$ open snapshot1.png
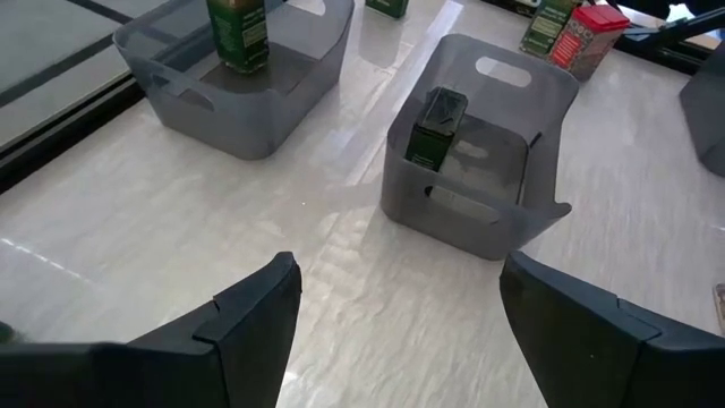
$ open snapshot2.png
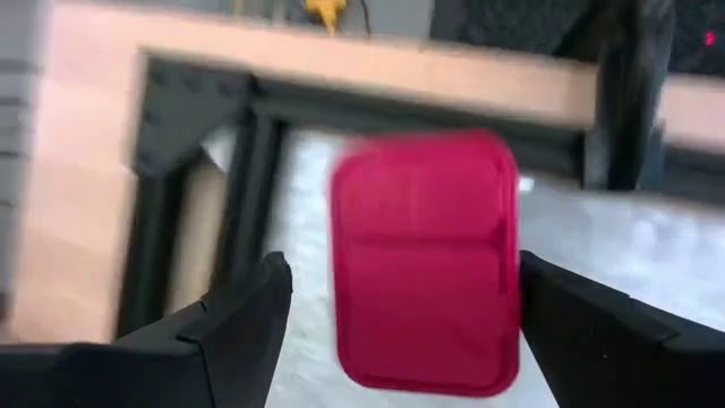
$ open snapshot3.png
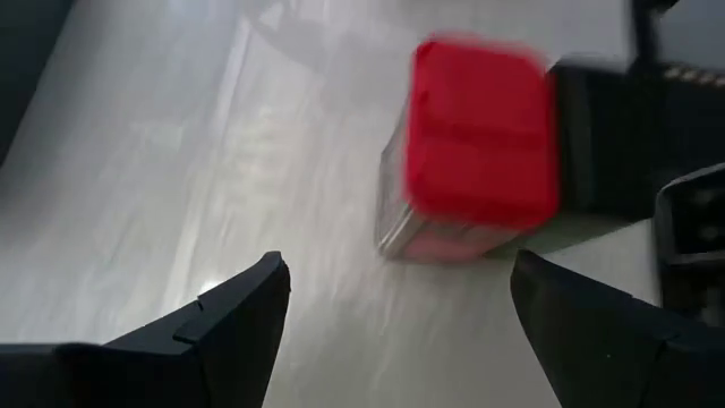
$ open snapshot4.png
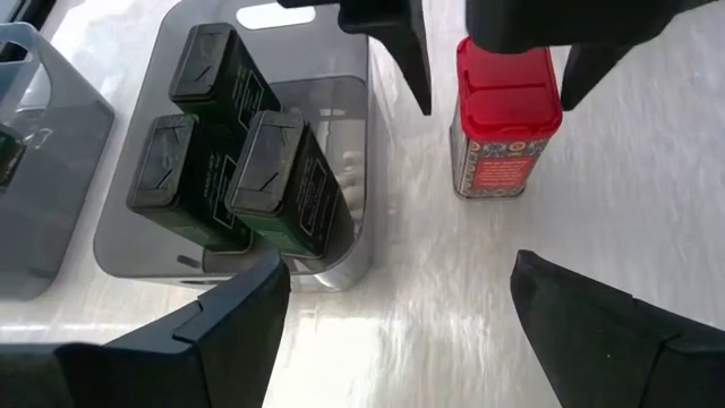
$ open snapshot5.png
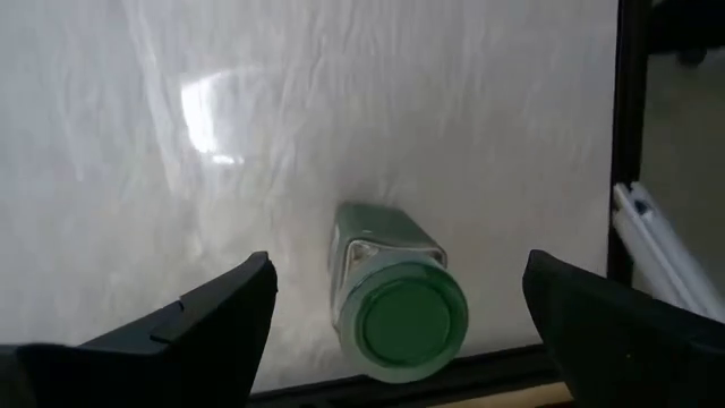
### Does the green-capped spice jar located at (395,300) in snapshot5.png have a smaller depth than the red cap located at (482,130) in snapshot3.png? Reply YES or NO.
NO

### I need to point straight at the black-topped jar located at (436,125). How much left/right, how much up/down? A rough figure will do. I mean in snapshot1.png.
right by 0.04 metres; up by 0.02 metres

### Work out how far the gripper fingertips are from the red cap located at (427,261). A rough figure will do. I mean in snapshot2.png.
~0.02 metres

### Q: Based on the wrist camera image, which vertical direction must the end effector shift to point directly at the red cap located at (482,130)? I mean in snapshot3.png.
up

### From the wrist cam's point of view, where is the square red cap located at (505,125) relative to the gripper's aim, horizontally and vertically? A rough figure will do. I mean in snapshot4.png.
right by 0.05 metres; up by 0.03 metres

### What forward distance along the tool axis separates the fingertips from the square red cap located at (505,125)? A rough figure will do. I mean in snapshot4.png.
~0.08 metres

